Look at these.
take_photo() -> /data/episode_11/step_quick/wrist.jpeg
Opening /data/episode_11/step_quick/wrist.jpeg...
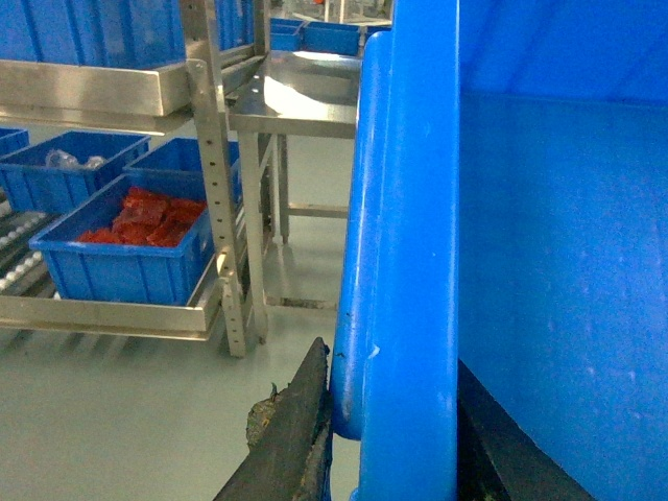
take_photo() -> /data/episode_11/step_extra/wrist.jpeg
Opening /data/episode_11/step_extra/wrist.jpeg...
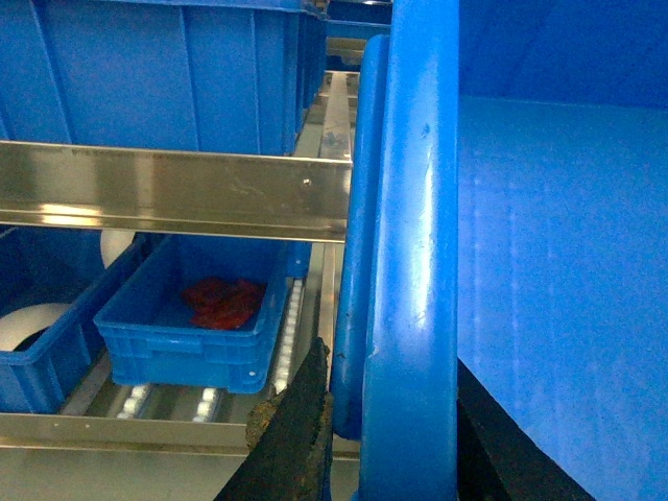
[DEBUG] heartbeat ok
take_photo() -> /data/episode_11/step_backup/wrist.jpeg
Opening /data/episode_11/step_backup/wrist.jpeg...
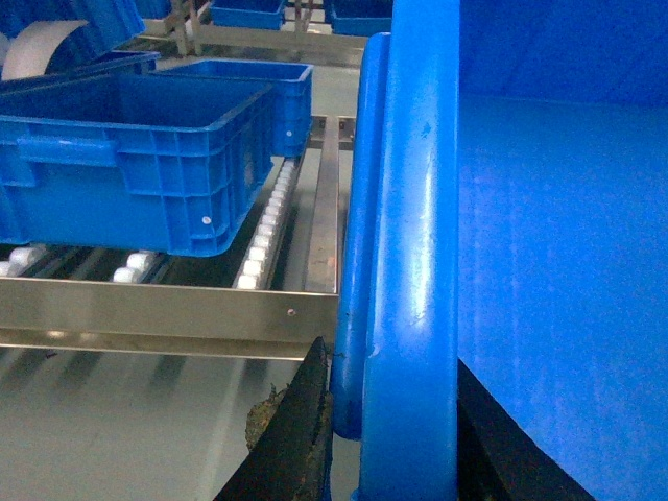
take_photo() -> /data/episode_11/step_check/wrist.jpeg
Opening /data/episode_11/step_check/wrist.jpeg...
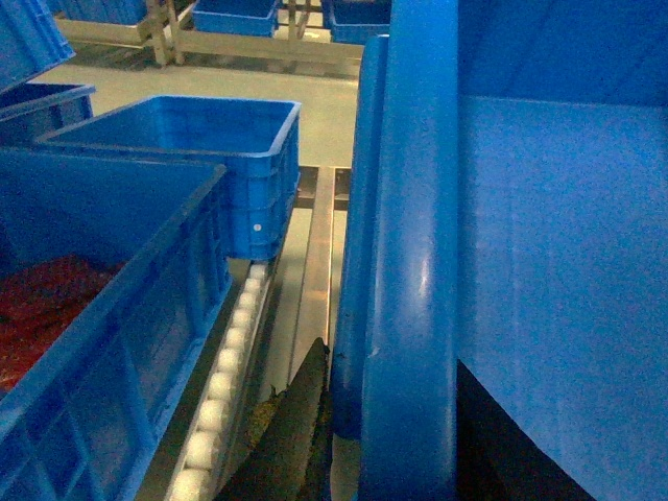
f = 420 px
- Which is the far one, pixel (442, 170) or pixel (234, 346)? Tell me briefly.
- The farther one is pixel (234, 346).
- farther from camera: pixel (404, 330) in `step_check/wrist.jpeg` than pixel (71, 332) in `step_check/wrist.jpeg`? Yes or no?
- No
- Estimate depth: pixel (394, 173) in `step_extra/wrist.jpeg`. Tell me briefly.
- That's 8.5 cm.
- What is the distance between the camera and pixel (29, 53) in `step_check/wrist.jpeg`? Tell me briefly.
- The depth is 78.2 cm.
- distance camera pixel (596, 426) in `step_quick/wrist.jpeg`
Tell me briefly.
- 21.3 cm or so.
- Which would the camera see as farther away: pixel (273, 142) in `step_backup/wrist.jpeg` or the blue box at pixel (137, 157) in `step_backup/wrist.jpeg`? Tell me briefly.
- I think pixel (273, 142) in `step_backup/wrist.jpeg`.
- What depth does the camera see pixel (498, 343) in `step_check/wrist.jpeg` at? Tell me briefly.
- Maybe 23.2 cm.
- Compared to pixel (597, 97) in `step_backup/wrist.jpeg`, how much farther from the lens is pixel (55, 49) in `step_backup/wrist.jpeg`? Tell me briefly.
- Roughly 57.2 cm.
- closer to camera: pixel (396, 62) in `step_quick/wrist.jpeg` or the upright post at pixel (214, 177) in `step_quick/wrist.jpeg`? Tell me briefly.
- Pixel (396, 62) in `step_quick/wrist.jpeg`.
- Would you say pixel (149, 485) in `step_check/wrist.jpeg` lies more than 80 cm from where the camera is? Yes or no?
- No
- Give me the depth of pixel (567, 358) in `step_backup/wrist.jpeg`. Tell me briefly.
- I'd say 23.2 cm.
